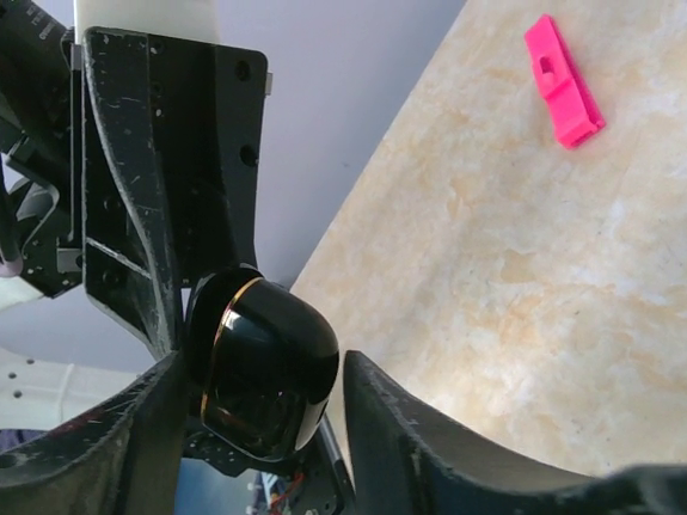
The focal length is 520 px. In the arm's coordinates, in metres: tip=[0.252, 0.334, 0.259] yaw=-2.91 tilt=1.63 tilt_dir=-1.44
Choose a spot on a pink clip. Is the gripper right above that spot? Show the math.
Pink clip: pixel (576, 116)
Where the gripper would land: (266, 361)
Gap right in the picture ≈ 0.082 m
Gap up in the picture ≈ 0.269 m
Picture right, in the arm's axes = (cos(yaw), sin(yaw)) = (cos(-2.91), sin(-2.91)) = (-0.973, -0.230)
Picture up, in the arm's axes = (-sin(yaw), cos(yaw)) = (0.230, -0.973)
Move = gap right × picture right + gap up × picture up = 0.082 × (-0.973, -0.230) + 0.269 × (0.230, -0.973) = (-0.018, -0.281) m
Target = tip + move = (0.252, 0.334) + (-0.018, -0.281) = (0.234, 0.053) m
Length of the move = √((-0.018)² + (-0.281)²) = 0.282 m
Lined up (within 0.02 m)? 0.282 ≥ 0.02, so no
